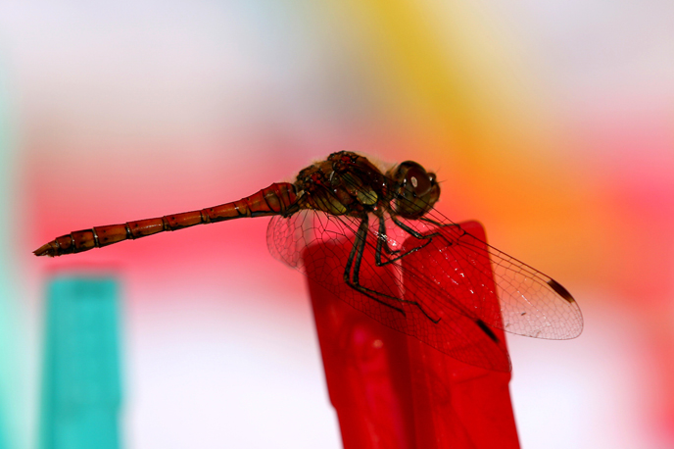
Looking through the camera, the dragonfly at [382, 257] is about 0.068m away.
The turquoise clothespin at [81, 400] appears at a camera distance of 0.078m.
